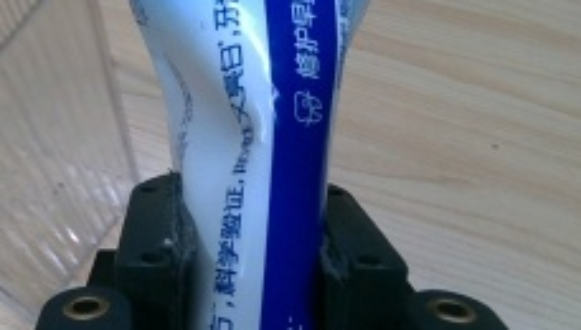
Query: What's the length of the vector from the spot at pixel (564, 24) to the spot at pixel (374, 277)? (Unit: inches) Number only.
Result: 10.5
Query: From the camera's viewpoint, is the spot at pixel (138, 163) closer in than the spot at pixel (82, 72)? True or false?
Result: false
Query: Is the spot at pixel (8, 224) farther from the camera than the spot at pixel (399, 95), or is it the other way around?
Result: spot at pixel (399, 95)
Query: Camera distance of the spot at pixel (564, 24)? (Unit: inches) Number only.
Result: 11.8
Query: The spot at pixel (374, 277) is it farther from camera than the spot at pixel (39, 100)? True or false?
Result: false
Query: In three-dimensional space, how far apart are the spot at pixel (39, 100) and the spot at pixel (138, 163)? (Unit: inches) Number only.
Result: 3.8
